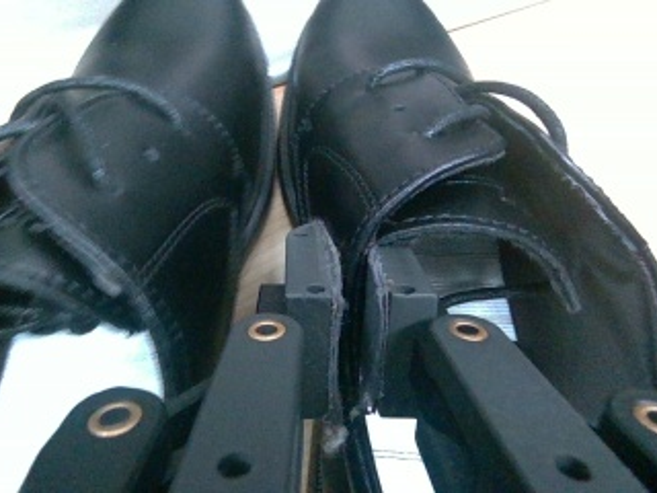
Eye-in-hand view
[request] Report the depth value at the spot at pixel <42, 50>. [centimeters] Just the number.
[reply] 24.0
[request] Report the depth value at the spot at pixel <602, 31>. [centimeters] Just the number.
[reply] 27.9
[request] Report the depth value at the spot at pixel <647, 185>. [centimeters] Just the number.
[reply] 22.9
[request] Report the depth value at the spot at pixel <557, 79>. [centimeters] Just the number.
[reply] 25.9
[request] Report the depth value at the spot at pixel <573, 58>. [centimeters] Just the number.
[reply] 26.7
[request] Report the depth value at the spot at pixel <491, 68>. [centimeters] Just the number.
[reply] 25.8
